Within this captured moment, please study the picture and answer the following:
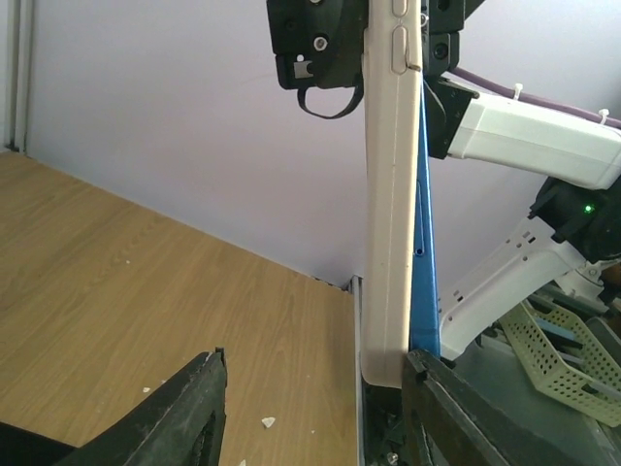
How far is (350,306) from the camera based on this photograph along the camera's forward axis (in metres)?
0.74

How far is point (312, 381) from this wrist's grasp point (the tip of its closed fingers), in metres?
0.48

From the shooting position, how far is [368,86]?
0.325ft

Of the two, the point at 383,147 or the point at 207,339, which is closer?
the point at 383,147

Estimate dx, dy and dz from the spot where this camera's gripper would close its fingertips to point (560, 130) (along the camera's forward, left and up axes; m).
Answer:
(0.228, -0.215, 0.126)

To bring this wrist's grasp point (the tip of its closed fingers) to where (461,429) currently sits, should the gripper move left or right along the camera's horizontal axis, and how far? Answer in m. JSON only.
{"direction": "right", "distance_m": 0.023}

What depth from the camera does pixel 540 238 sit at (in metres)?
0.41

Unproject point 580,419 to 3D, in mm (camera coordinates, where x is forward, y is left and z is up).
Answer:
(741, -534, -359)

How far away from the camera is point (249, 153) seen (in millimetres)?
719

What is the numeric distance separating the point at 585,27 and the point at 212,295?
71.2cm

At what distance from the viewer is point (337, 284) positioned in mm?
846

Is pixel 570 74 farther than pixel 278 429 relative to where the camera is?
Yes

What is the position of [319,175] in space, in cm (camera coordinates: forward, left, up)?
(72.8, -2.0, 11.8)

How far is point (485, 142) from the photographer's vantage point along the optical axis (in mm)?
320

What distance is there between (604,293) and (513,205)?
0.85 meters

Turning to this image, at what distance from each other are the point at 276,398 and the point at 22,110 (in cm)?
69.6

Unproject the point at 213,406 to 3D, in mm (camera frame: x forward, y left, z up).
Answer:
(87, 22, -39)

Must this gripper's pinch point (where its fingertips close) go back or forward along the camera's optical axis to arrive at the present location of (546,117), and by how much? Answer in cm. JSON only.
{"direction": "forward", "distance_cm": 22.4}

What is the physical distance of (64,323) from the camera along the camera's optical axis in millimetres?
457

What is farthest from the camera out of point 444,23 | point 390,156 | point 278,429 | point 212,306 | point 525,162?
point 212,306

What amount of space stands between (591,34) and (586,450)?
70.3 cm

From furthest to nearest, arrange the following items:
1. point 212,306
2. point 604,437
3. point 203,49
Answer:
point 604,437
point 203,49
point 212,306

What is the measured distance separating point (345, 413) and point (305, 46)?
47.4 cm

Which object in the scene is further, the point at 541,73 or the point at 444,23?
the point at 541,73

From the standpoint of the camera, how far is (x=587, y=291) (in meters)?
1.26

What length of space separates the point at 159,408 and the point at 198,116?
69.8 centimetres

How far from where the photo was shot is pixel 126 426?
0.199 ft
